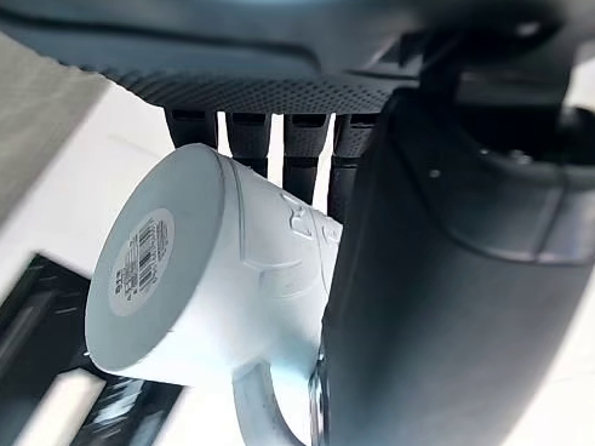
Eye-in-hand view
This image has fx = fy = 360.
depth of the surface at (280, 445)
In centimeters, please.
about 8.8 cm
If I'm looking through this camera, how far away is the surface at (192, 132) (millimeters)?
about 126 mm
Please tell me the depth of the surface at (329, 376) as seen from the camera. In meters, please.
about 0.073 m
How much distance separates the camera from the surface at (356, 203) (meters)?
about 0.061 m
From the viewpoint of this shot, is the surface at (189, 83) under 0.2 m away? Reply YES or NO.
YES
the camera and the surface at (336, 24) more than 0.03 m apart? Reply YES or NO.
YES
